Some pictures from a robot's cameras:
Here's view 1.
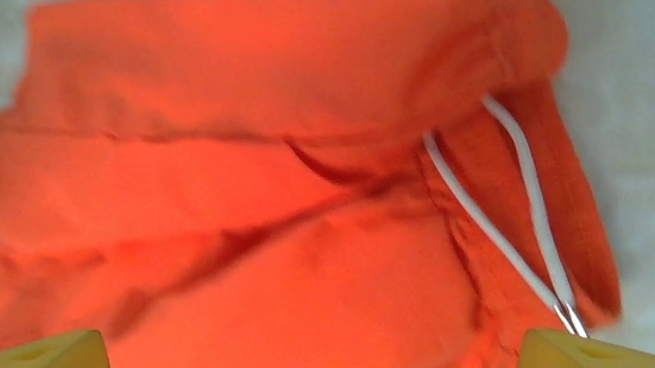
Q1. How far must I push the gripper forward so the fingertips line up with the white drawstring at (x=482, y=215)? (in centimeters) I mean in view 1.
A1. 10.6 cm

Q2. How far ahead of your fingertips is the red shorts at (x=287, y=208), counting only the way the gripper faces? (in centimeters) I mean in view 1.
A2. 15.3 cm

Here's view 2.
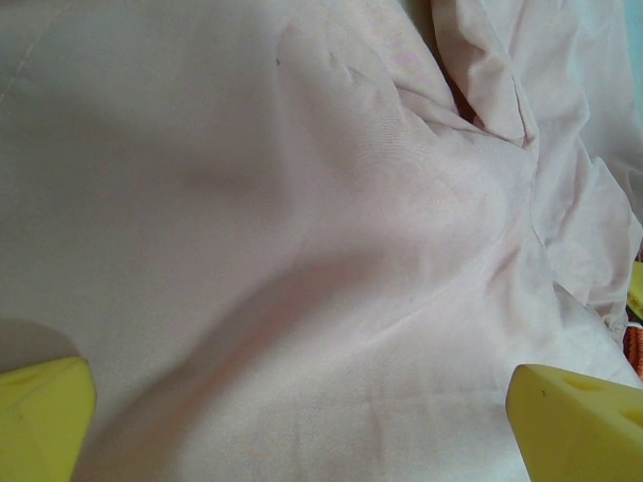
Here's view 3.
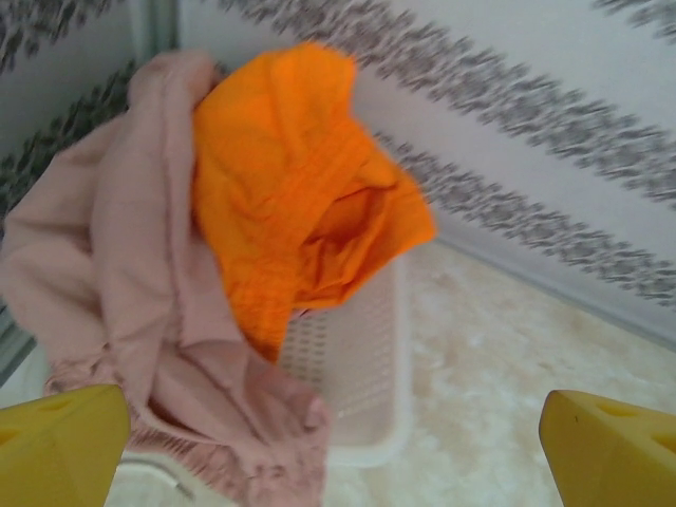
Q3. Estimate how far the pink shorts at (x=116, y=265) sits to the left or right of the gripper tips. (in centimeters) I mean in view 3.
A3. 13.0 cm to the left

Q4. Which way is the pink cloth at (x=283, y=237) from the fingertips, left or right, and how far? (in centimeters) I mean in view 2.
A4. 0.5 cm to the left

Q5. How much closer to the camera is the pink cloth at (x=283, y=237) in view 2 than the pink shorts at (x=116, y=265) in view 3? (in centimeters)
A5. 10.7 cm

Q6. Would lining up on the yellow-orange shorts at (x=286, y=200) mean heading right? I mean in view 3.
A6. Nope

